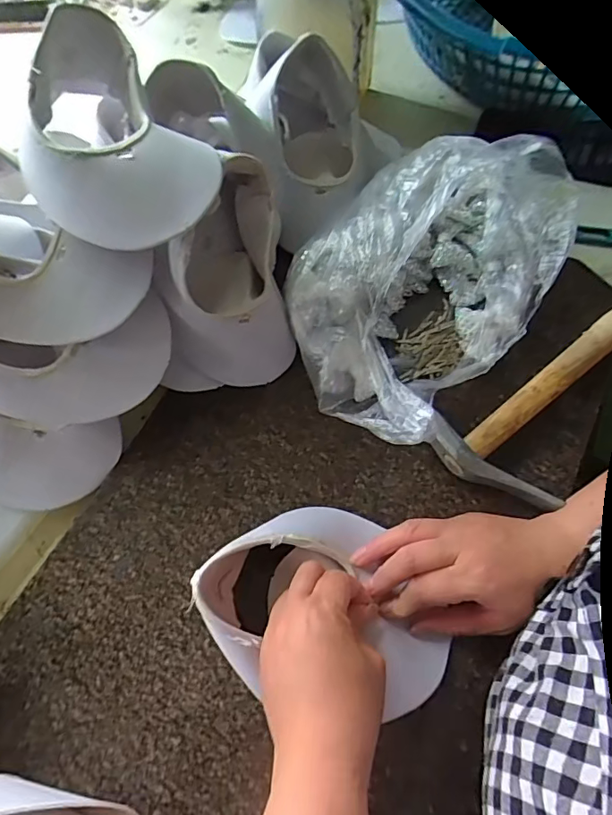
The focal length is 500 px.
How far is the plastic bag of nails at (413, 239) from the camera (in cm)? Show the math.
Edge pixels: (559, 152), (318, 408)
Real span: about 30.4 cm
Apparent span = sqrt((559 - 318)^2 + (408 - 152)^2) = 352 px
Distance from the camera = focal length * real span / apparent span = 500 * 30.4 / 352 = 43.2 cm
